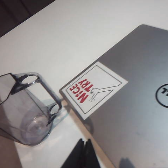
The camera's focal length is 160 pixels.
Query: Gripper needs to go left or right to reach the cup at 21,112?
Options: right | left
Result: left
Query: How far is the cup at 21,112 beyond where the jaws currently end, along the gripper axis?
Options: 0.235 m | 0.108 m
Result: 0.108 m
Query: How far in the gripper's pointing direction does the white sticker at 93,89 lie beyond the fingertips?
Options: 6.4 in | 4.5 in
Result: 6.4 in
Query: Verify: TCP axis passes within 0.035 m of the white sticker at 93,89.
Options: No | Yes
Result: No
